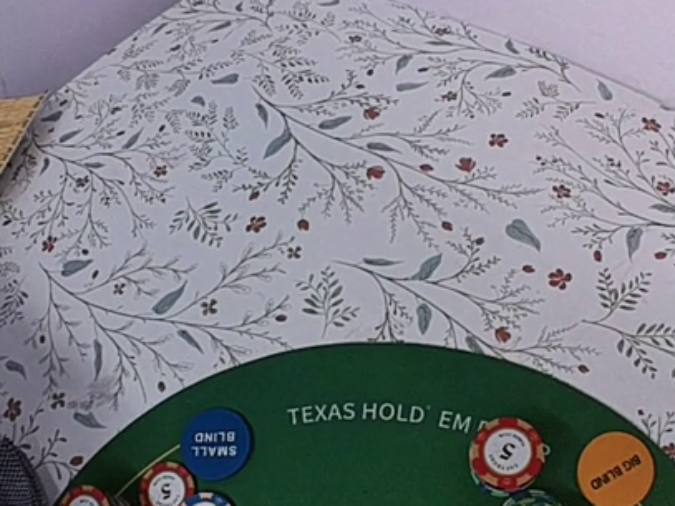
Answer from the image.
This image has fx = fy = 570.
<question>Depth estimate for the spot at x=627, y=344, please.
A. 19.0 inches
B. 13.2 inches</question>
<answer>B</answer>
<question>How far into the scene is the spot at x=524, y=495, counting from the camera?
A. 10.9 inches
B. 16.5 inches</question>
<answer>A</answer>
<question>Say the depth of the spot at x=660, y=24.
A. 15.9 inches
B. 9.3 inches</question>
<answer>A</answer>
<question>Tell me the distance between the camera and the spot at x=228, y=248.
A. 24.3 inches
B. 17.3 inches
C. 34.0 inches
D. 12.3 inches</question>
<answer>B</answer>
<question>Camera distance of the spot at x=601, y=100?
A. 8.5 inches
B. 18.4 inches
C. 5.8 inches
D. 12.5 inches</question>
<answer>B</answer>
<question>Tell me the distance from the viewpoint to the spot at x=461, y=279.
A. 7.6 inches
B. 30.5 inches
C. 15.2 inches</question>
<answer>C</answer>
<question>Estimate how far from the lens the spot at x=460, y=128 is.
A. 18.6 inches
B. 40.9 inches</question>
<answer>A</answer>
